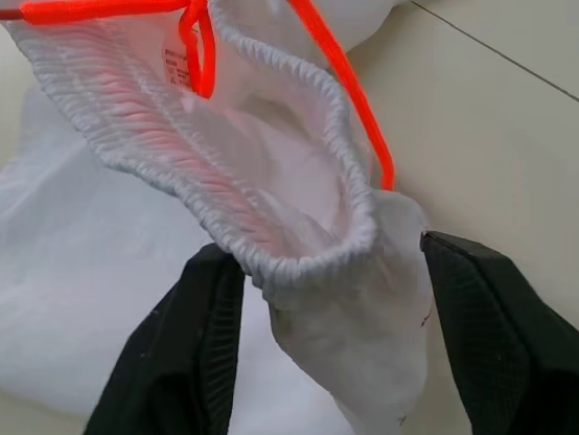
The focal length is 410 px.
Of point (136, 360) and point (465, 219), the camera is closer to point (136, 360).
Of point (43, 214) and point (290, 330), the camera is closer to point (290, 330).
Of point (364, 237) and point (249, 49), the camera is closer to point (364, 237).
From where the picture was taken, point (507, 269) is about 7.4 cm away.
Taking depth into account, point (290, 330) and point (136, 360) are 3.1 cm apart.
